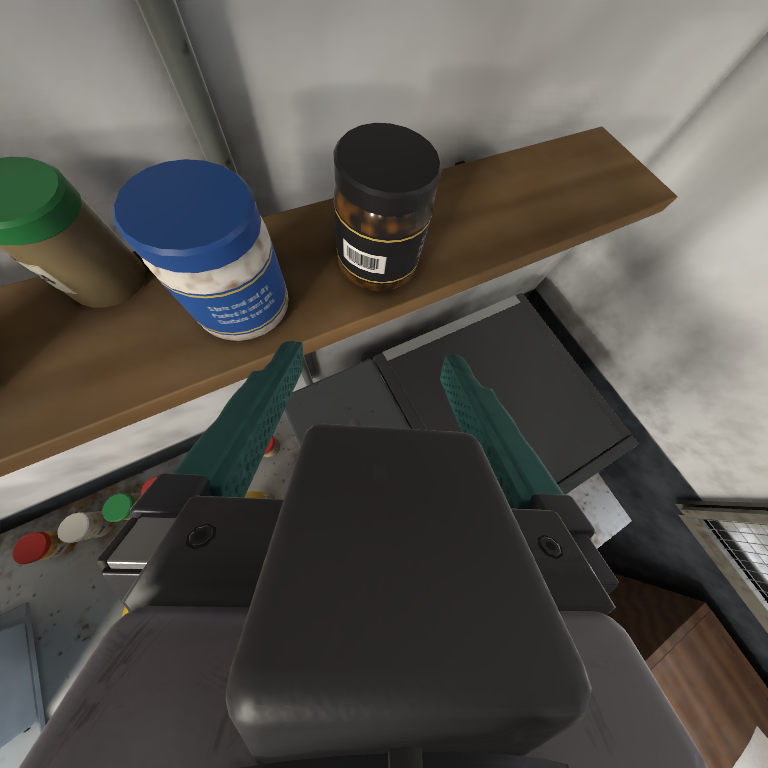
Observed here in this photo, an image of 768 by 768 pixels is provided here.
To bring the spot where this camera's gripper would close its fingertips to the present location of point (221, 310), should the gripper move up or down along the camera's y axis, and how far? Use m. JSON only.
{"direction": "up", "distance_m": 0.031}

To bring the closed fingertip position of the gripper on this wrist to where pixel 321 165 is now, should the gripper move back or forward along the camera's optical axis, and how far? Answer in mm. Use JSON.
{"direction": "forward", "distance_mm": 101}

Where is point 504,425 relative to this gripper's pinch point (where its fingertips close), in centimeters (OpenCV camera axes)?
(5.2, 2.9, -5.8)

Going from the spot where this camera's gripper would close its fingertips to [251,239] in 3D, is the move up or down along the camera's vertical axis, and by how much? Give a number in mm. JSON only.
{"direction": "up", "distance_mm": 63}

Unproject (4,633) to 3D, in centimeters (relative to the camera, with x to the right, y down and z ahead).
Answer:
(-68.4, 45.0, 51.9)

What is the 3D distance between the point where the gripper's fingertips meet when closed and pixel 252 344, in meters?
0.102

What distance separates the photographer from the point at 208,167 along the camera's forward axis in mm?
153

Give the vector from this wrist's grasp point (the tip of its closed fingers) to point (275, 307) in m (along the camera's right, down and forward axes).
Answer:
(-0.070, -0.040, 0.033)

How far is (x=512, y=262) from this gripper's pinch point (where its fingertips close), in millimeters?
190

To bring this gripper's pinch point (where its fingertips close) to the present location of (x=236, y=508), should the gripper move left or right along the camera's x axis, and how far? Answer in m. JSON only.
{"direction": "left", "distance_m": 0.024}

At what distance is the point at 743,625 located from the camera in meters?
0.759

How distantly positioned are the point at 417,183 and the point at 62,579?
95.4 cm

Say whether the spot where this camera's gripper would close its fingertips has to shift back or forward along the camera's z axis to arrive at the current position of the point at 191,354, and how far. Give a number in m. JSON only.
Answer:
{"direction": "forward", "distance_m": 0.036}

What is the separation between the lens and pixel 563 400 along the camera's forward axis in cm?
53.7

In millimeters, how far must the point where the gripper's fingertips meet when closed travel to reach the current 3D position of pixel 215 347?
123

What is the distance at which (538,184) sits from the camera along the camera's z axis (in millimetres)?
309

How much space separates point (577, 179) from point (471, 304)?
1.464 feet

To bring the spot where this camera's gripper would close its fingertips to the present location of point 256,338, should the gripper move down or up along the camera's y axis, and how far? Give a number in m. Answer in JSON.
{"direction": "up", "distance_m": 0.020}

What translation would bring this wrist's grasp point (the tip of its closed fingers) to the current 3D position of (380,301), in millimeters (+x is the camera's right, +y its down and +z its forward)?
(3, -54, 68)

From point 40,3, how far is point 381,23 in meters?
0.191
